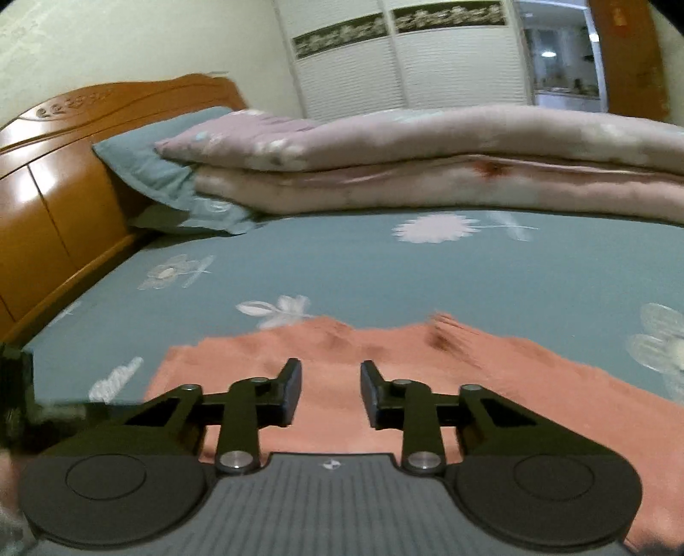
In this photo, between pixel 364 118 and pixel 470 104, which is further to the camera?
pixel 470 104

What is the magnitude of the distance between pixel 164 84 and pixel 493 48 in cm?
181.1

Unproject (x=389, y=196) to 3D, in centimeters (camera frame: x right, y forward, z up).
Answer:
(11.6, 62.9, 20.1)

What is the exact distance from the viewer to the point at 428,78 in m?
1.60

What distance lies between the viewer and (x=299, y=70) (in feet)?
6.16

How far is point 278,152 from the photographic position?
0.67 meters

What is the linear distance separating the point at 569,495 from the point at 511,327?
0.984 ft

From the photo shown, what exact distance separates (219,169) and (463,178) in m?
0.60

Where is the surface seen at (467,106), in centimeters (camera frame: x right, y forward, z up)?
(83.6, 160.8, 117.0)

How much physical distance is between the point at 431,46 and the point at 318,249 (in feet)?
5.99

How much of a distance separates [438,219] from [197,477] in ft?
1.91

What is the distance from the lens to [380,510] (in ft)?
0.14

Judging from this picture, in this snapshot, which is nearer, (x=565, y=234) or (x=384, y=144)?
(x=565, y=234)

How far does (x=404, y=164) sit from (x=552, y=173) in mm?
301

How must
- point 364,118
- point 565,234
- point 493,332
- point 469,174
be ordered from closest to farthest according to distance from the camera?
point 493,332
point 565,234
point 469,174
point 364,118

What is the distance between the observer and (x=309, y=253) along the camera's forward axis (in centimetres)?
55.4

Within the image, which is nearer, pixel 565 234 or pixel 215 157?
pixel 565 234

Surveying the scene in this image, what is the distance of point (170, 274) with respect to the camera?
64.4cm

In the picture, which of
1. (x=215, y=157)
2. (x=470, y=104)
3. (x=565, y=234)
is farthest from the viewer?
(x=470, y=104)

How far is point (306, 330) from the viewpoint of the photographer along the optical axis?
0.36 metres

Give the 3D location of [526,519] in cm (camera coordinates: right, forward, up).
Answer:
(3.1, 3.5, -3.7)

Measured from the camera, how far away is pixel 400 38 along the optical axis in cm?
150.1

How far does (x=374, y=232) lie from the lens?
0.57 metres
